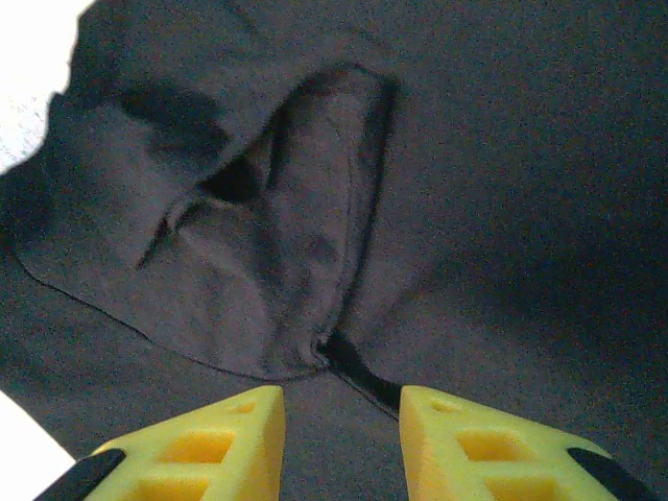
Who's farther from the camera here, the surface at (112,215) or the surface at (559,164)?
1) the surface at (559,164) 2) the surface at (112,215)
2
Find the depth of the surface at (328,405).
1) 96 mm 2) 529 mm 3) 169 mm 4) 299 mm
3
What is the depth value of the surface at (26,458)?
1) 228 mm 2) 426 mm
1
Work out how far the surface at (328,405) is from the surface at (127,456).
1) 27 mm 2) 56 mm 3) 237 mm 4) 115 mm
4
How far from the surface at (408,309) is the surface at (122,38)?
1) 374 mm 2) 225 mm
2
